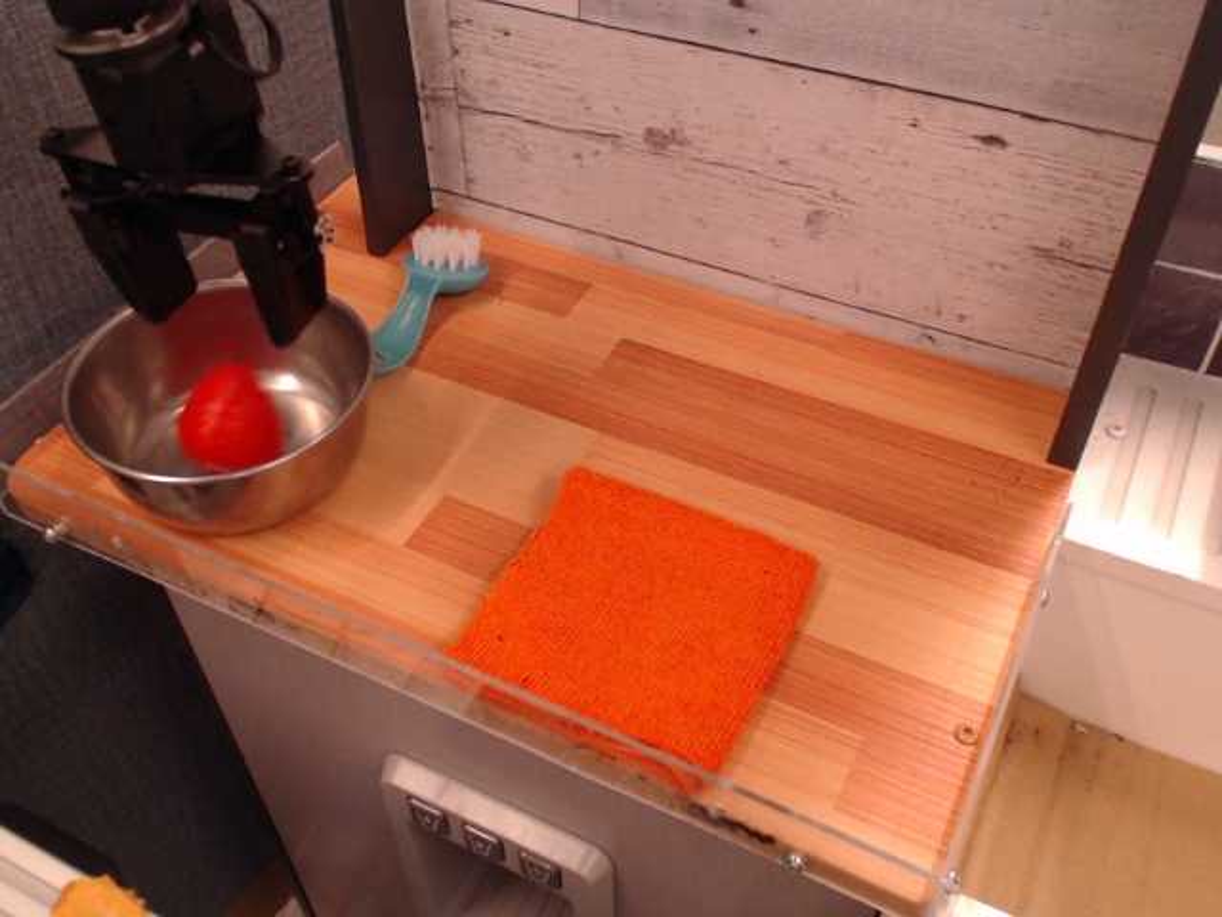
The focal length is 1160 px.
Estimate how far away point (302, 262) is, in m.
0.40
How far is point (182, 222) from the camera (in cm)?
38.9
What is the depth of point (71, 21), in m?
0.33
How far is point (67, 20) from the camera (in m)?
0.33
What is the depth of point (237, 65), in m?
0.38
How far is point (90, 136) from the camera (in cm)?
38.7
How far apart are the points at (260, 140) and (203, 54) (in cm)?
3.0
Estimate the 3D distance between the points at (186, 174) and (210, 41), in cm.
4.2
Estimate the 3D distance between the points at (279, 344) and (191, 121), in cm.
8.0
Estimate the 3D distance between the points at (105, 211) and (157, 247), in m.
0.03
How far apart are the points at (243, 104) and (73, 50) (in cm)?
6.1
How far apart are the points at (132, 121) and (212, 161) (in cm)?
2.6
